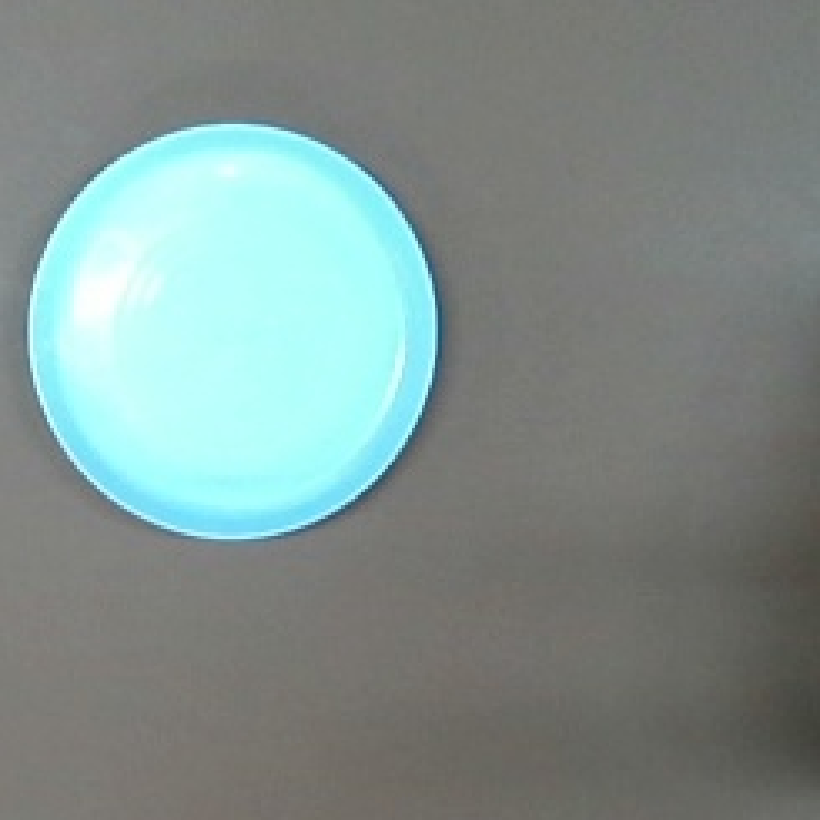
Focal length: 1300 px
The span of the blue plate at (229, 329) from edge to edge is 18.5 cm.
Measured from the camera, the blue plate at (229, 329) is 59.9 cm away.
